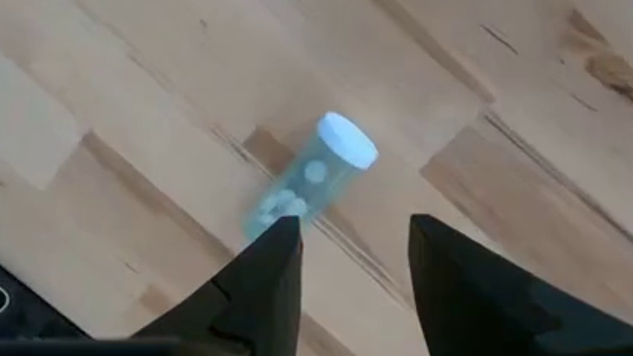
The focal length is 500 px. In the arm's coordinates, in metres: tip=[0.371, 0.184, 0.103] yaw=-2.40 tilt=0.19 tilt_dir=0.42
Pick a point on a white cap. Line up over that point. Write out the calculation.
White cap: at (347, 141)
Spot straight below the gripper: (385, 118)
Offset right in the picture ≈ -0.015 m
Offset up in the picture ≈ -0.008 m
Picture right, in the arm's axes = (cos(yaw), sin(yaw)) = (cos(-2.40), sin(-2.40)) = (-0.737, -0.675)
Picture up, in the arm's axes = (-sin(yaw), cos(yaw)) = (0.675, -0.737)
Move = offset right × picture right + offset up × picture up = -0.015 × (-0.737, -0.675) + (-0.008) × (0.675, -0.737) = (0.006, 0.016) m
Goal = tip + move = (0.371, 0.184) + (0.006, 0.016) = (0.377, 0.200) m
Length of the move = √(0.006² + 0.016²) = 0.017 m
Lined up already (within 0.02 m)? 0.017 < 0.02, so yes
